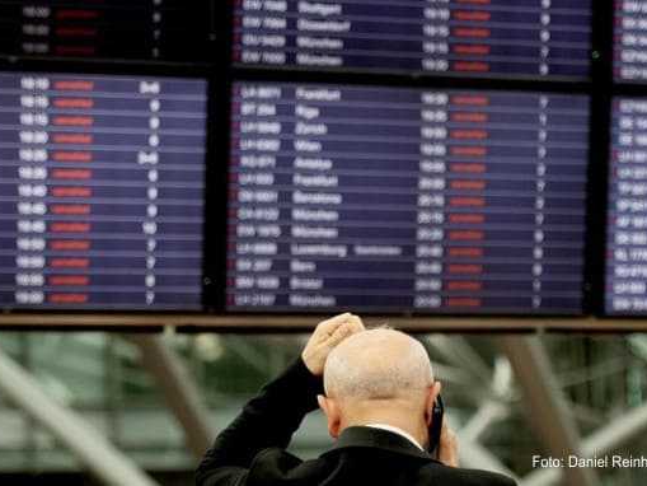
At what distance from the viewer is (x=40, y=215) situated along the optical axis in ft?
26.5

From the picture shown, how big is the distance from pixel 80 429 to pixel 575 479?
8.59ft

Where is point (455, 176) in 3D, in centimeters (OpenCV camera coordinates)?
(44, -22, 859)

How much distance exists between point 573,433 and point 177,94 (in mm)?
5270

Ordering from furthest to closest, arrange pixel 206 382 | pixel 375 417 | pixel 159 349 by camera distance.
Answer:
pixel 206 382
pixel 159 349
pixel 375 417

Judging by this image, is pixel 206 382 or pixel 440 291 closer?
pixel 440 291

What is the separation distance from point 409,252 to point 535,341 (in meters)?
4.65

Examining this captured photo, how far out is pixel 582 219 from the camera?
875cm

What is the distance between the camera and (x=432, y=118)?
853 centimetres

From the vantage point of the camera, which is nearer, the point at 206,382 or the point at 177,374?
the point at 177,374

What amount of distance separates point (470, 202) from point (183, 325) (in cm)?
110

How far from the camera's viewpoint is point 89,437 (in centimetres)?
1198

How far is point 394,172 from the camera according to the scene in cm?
847

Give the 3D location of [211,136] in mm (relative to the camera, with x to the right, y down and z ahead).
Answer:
(-354, -336, 8232)

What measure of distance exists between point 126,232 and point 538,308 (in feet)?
4.73

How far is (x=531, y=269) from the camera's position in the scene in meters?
8.66

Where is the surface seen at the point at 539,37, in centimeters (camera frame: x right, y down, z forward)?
(72, -68, 866)

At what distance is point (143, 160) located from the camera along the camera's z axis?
817 centimetres

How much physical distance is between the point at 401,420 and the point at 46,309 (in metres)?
3.22

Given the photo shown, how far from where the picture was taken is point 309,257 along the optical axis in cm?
835

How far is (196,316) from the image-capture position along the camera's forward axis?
27.0ft

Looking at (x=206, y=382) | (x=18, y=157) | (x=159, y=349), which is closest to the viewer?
(x=18, y=157)

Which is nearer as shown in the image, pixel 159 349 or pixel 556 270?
pixel 556 270
